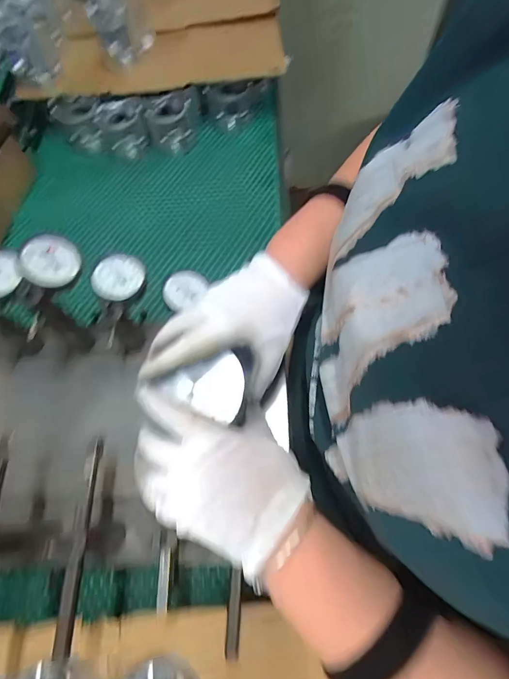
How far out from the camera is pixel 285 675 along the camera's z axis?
33.8 centimetres

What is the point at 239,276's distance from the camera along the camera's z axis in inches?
13.68

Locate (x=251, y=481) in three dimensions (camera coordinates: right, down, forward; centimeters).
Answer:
(-0.2, 9.8, 25.8)

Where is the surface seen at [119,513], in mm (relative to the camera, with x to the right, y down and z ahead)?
(-129, 167, 356)

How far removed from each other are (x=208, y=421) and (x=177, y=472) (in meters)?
0.042

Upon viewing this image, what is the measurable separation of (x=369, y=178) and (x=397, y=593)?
257mm

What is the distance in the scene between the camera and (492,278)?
172 millimetres

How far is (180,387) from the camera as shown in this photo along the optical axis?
0.311m

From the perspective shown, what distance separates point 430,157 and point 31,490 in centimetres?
43.6

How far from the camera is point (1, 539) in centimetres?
28.8

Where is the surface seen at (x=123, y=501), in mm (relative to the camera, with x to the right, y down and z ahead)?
(-126, 156, 358)

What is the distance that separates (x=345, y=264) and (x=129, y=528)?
31.4 cm

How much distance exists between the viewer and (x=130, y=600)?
1.415ft

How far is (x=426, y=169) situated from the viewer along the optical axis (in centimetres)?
19.1

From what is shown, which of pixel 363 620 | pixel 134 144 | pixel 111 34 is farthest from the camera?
pixel 111 34

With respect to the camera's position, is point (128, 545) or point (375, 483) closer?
point (375, 483)

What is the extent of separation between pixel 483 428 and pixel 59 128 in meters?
1.036

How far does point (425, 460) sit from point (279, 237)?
24.8 cm

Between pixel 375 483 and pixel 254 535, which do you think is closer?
pixel 375 483

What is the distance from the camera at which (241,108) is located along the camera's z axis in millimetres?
852

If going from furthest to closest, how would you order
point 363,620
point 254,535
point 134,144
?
point 134,144
point 254,535
point 363,620

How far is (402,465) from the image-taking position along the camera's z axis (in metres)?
0.162
